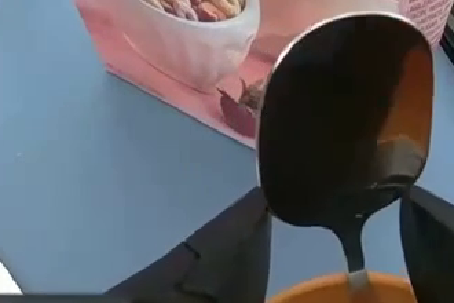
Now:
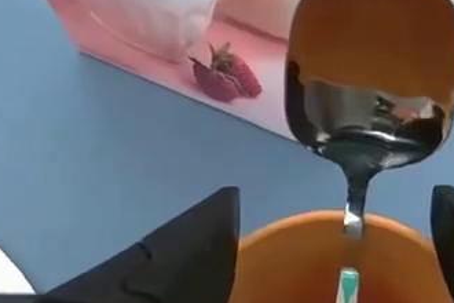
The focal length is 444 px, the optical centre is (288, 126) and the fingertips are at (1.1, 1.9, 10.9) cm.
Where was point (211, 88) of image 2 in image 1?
[235, 122]
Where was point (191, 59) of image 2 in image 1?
[220, 92]
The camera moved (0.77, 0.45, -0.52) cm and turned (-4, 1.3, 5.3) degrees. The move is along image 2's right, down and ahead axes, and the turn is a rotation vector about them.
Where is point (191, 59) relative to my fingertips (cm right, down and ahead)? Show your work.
In image 1: (220, 92)
Lens distortion: small
Without the rotation = (220, 92) rotated by (4, -1.3, -5.3) degrees = (205, 67)
Parallax in x = 205 - 191 = 14 px
Pixels from centre = 205 - 288 = -83 px
Depth = (focal length * move right - pixels from centre * move ahead) / parallax = (444 * 0.77 - (-83) * (-0.52)) / 14 = (341.88 - 43.16) / 14 = 298.72 / 14 = 21.3 cm
Right of the camera = (x - centre x) * depth / focal length = (191 - 288) * 21.3 / 444 = -4.7 cm
Down from the camera = (y - centre y) * depth / focal length = (59 - 126) * 21.3 / 444 = -3.2 cm
Offset = (right, down, depth) - fingertips = (-4.7, -3.2, 21.3) - (1.1, 1.9, 10.9) = (-5.8, -5.1, 10.4) cm
Between the fingers? no
